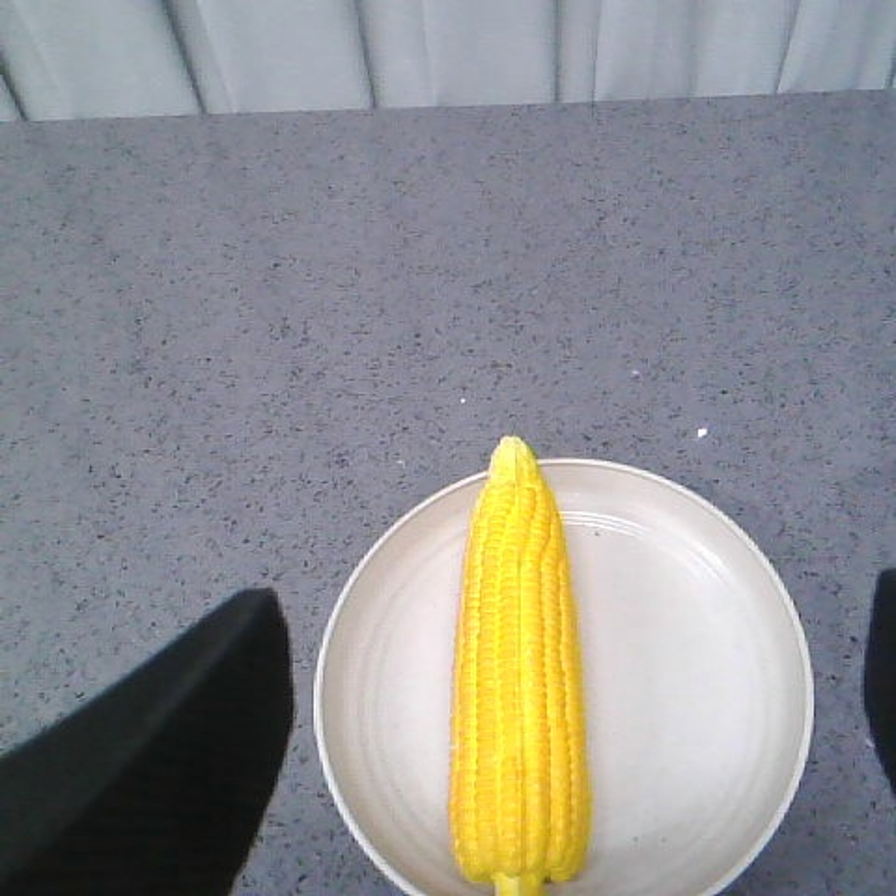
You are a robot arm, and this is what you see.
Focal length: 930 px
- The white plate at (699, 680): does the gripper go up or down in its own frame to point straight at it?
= down
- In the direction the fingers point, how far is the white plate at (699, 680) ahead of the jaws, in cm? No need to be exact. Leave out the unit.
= 22
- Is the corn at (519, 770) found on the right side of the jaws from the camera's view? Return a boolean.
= false
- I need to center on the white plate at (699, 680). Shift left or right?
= right
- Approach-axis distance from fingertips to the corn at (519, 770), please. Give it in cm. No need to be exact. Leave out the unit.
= 15
